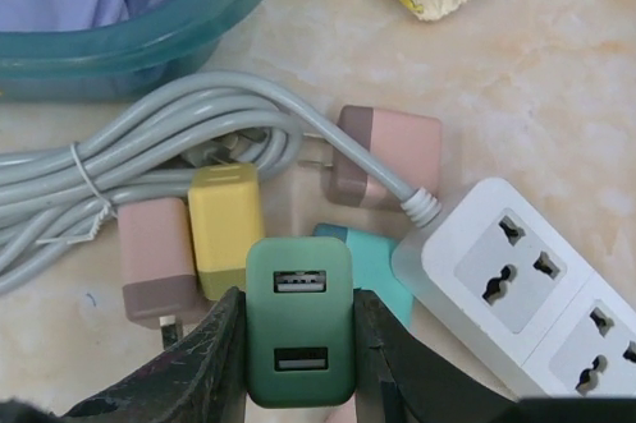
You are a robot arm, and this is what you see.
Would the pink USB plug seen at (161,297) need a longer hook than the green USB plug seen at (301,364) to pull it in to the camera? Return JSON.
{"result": "yes"}
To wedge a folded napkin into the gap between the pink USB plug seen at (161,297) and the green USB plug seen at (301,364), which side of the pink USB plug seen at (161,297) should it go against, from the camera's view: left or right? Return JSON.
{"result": "right"}
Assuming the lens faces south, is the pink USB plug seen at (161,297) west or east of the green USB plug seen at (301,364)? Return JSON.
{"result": "east"}
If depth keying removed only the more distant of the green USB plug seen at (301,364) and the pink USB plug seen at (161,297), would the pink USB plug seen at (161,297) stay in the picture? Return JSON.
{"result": "no"}
